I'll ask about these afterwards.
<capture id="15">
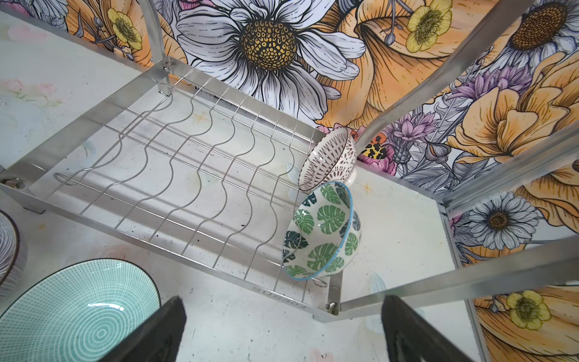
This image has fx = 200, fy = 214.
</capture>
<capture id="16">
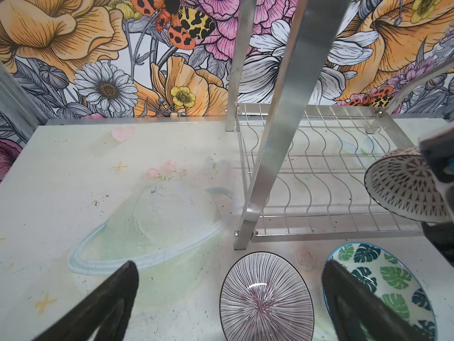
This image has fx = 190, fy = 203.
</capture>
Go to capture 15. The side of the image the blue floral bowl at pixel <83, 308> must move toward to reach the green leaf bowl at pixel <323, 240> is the right.
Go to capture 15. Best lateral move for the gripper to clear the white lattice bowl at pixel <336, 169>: left.
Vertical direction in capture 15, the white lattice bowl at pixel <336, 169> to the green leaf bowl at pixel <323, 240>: down.
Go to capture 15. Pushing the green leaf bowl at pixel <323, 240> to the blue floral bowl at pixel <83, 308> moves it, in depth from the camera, closer
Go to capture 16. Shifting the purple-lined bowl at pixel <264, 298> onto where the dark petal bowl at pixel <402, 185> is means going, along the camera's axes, 22 cm right, 15 cm up and 2 cm forward.
